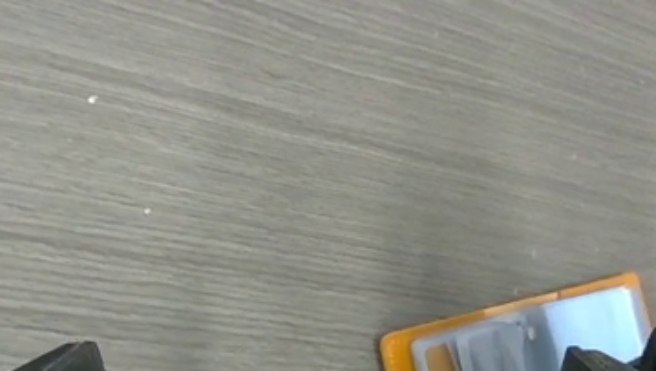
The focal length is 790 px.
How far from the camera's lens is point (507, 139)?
1.274ft

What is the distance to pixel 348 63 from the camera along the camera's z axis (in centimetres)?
35.6

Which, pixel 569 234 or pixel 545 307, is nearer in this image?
pixel 545 307

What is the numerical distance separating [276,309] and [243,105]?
84 mm

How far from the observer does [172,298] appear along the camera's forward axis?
290 mm

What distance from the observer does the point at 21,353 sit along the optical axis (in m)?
0.261

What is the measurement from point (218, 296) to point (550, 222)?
0.178 metres

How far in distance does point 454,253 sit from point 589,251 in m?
0.084

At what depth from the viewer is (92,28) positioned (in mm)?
306

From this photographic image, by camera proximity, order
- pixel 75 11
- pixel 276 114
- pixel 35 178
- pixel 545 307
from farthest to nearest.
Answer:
pixel 545 307
pixel 276 114
pixel 75 11
pixel 35 178

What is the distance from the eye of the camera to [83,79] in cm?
29.8

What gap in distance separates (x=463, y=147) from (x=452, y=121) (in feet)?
0.043

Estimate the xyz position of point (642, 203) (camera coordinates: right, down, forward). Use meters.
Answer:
(0.169, 0.010, 0.422)

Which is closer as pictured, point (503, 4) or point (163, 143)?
point (163, 143)

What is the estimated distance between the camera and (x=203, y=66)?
12.70 inches

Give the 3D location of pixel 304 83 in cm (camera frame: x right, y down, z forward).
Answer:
(-1.0, -4.3, 34.3)

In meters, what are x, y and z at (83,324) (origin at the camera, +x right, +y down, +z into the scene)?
(-0.085, 0.049, 0.273)

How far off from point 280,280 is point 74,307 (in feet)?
0.262

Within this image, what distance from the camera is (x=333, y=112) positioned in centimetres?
34.6

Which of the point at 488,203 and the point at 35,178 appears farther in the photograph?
the point at 488,203

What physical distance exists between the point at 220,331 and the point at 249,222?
0.149 feet

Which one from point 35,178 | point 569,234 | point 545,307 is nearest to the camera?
point 35,178

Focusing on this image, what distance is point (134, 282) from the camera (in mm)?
285
